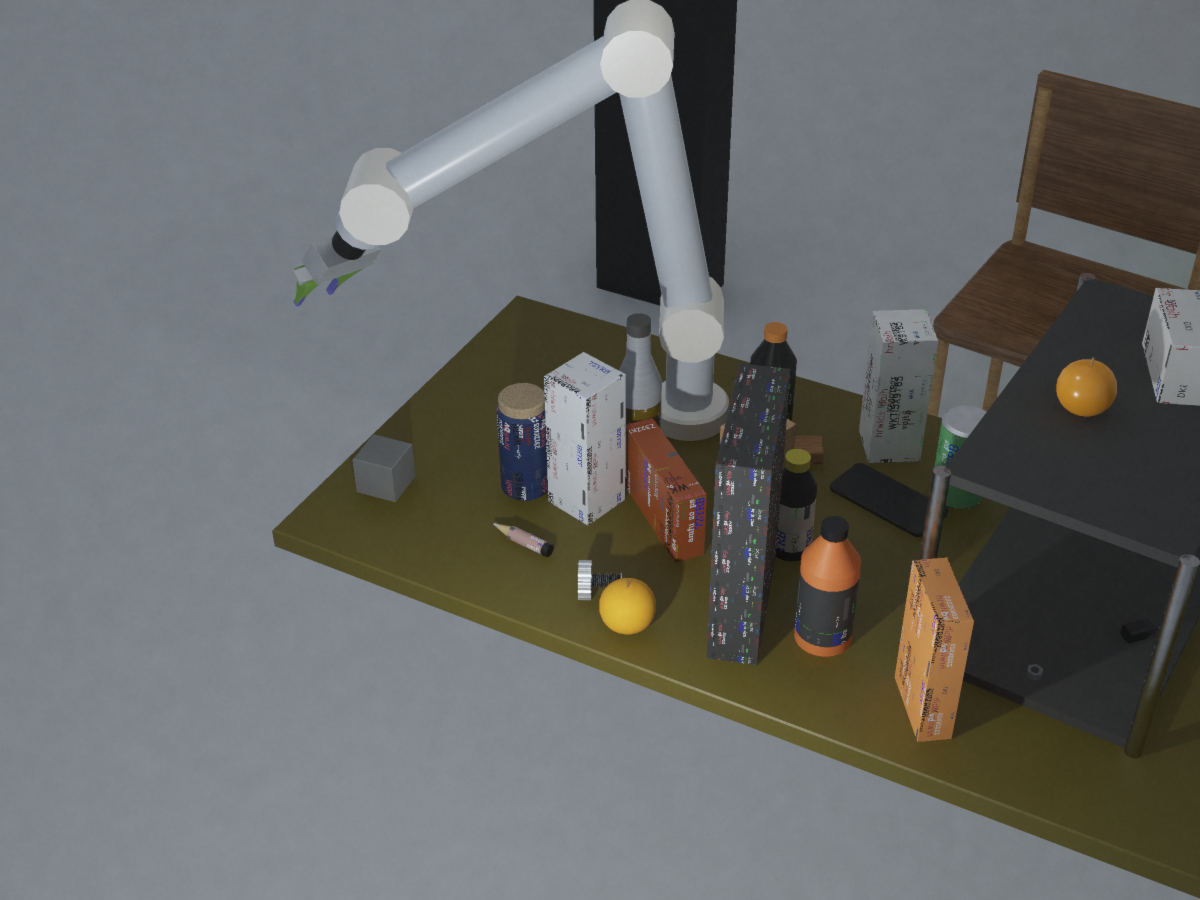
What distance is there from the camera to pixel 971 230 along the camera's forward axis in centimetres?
438.3

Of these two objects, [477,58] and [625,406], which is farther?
[477,58]

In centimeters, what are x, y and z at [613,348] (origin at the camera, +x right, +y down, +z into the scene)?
(2.0, -14.8, 232.9)

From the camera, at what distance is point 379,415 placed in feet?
12.281

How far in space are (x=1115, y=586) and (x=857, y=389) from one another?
1927 millimetres

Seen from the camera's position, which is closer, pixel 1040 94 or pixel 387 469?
pixel 387 469

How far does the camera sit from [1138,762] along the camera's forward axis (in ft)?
5.617

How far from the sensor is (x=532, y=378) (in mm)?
2272

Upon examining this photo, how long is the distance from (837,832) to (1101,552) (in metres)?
1.013

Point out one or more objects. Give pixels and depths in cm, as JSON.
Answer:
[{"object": "bolt", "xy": [591, 579], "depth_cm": 189.8}, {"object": "box", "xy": [897, 385], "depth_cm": 203.8}]

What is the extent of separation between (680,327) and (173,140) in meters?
3.210

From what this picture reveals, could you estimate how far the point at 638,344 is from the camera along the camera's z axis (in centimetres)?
197.7

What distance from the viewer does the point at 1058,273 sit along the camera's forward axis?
3.349 metres

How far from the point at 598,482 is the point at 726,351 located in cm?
198.8

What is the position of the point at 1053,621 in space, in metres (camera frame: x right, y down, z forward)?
(0.528, 0.200, 1.861)

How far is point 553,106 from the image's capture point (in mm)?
1855

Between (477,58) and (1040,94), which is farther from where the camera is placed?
(477,58)

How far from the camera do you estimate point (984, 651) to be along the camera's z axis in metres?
1.824
